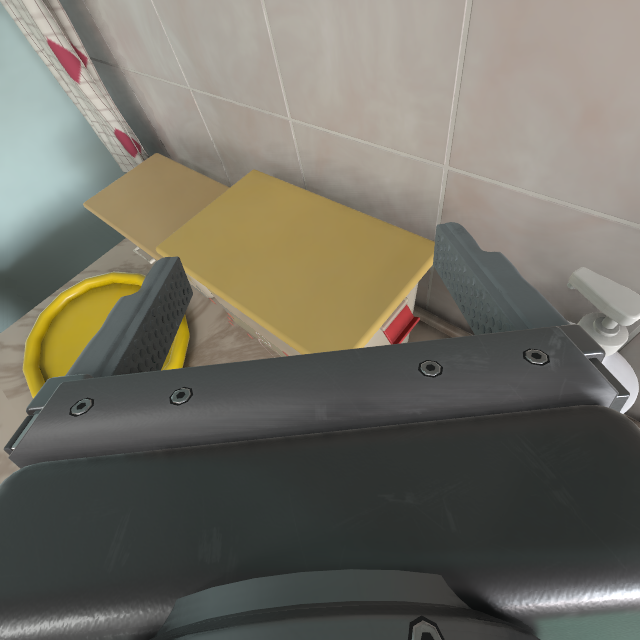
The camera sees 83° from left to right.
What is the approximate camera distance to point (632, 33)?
7.79 inches

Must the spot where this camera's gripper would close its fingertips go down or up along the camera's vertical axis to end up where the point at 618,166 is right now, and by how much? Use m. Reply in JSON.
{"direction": "up", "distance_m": 0.078}

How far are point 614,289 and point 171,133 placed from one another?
0.714 meters

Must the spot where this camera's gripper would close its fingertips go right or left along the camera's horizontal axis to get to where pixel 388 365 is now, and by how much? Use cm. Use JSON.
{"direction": "right", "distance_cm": 1.9}

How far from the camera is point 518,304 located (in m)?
0.104

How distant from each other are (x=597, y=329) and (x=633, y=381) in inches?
2.71

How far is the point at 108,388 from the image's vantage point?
0.254 ft

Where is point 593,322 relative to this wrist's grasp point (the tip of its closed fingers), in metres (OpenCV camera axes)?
(0.209, 0.029, 0.108)

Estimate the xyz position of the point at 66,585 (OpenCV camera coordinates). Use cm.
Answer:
(-3.3, 3.5, 4.8)

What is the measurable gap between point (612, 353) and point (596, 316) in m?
0.029

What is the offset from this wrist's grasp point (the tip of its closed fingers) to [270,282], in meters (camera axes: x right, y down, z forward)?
(-0.047, -0.013, 0.217)

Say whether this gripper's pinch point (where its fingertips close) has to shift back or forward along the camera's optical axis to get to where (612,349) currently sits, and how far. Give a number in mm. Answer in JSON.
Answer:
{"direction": "forward", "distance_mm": 101}

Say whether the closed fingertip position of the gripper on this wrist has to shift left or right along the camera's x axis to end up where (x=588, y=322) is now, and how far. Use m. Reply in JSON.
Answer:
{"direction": "right", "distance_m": 0.206}

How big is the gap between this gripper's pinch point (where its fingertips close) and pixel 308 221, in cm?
27.3

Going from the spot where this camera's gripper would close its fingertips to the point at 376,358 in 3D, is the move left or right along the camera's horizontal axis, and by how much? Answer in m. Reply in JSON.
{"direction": "right", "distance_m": 0.017}

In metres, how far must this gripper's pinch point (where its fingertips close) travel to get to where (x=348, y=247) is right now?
0.233

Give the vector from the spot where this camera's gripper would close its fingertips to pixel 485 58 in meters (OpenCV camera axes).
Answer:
(0.120, -0.155, 0.090)

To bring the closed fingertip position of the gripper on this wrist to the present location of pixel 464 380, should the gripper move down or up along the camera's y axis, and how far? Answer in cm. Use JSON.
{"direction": "down", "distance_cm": 3.8}

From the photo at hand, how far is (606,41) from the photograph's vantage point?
0.678 feet

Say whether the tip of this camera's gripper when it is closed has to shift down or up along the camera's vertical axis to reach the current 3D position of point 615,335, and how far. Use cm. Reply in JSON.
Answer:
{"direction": "down", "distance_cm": 3.8}
